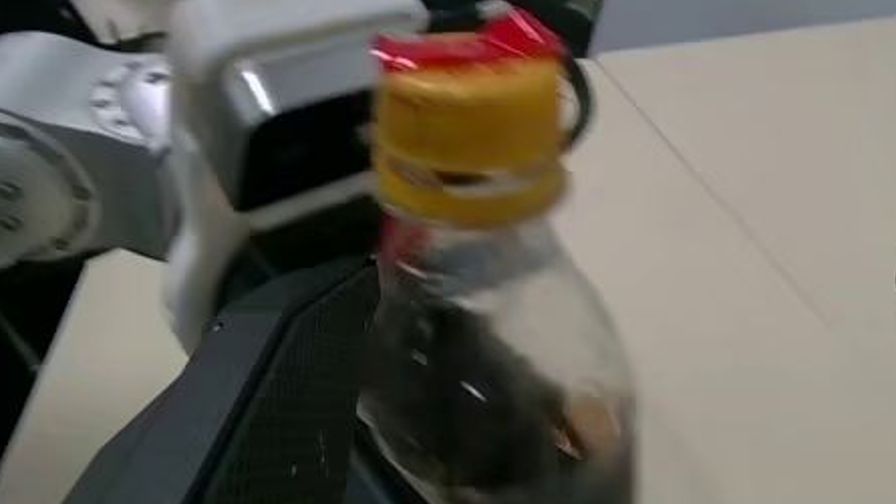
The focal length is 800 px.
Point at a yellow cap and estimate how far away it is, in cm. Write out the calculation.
Location: (466, 134)
Edge pixels: (377, 150), (560, 139)
Span in the image = sqrt((560 - 377)**2 + (150 - 139)**2) = 183 px
Physical span ~ 2.5 cm
Depth = focal length * physical span / span in the image = 800 * 2.5 / 183 = 10.9 cm
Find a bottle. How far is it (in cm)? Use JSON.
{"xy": [476, 194], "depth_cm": 10.9}
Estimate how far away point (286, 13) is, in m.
0.137
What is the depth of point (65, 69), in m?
0.236
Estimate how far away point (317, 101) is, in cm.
13.5
